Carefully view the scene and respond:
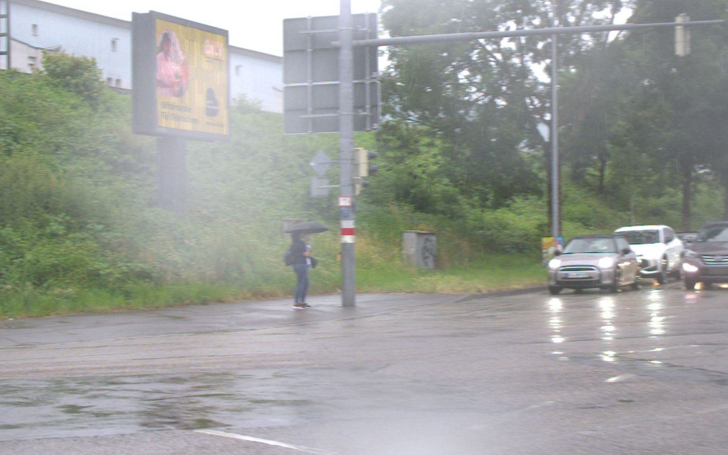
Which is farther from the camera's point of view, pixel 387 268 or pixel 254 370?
pixel 387 268

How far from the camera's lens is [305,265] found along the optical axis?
96.9 feet

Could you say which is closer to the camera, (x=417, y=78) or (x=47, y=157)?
(x=47, y=157)

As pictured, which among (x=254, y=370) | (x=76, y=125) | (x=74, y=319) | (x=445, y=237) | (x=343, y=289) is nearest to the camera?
(x=254, y=370)

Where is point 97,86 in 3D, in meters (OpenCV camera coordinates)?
(-7.46, -3.93, 42.59)

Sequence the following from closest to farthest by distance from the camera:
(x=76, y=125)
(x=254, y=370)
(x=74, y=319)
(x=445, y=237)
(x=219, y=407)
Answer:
(x=219, y=407) < (x=254, y=370) < (x=74, y=319) < (x=76, y=125) < (x=445, y=237)

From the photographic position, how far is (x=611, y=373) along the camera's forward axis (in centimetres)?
1364

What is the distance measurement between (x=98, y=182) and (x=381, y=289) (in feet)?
24.0

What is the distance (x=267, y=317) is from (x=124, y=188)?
9245 mm

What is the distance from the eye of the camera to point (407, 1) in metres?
47.4

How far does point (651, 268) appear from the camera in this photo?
137ft

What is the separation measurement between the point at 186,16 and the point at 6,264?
9451 millimetres

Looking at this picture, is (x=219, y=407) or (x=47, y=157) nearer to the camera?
(x=219, y=407)

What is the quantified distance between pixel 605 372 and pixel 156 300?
16.9m

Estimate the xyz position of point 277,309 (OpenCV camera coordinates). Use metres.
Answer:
(-1.67, 1.55, 29.21)

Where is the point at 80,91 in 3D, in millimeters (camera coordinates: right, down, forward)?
(-7862, -3753, 42271)

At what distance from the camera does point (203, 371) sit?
15.5m

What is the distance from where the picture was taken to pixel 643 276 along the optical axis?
38.2 meters

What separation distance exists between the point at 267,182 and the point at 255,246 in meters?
11.5

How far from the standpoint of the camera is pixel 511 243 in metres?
51.2

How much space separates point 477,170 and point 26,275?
75.2 ft

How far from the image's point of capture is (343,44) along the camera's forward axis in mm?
31223

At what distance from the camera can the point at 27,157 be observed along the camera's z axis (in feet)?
107
